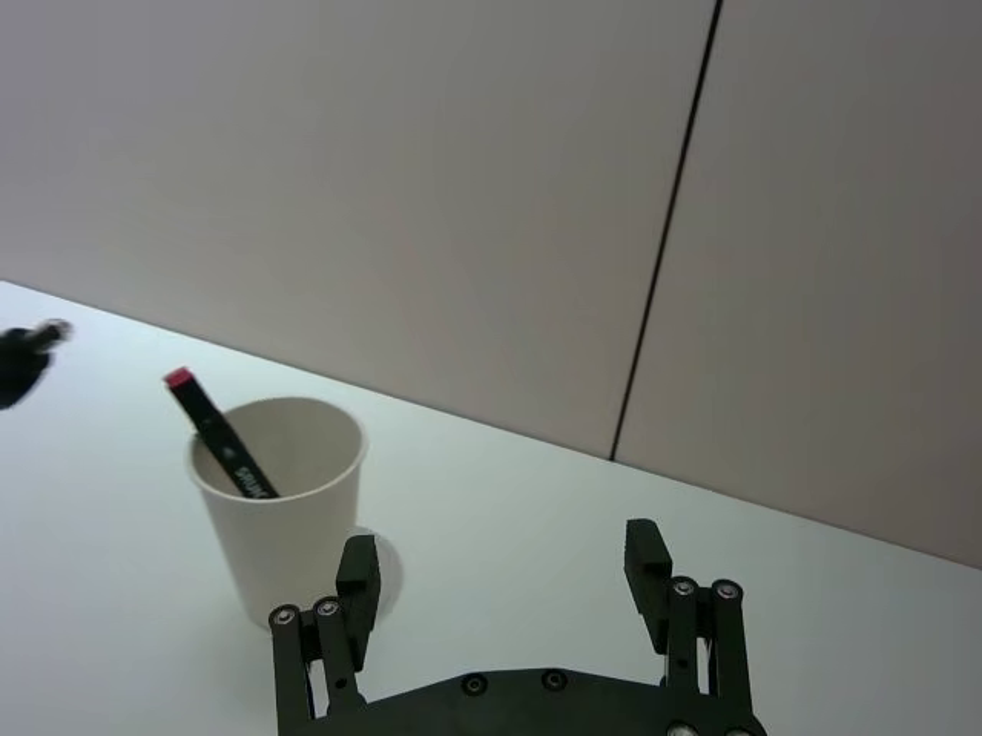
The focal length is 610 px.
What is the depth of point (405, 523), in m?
0.432
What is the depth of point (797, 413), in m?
0.427
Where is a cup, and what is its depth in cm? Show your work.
Location: (281, 543)
Edges: (217, 531), (358, 475)
Size in pixels = √((358 − 217)² + (531 − 475)²) = 152 px
True size ≈ 7.2 cm
Depth = focal length × true size / size in pixels = 610 × 7.2 / 152 = 28.9 cm
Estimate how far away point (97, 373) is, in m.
0.542
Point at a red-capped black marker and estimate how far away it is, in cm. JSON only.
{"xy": [217, 433], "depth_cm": 29.7}
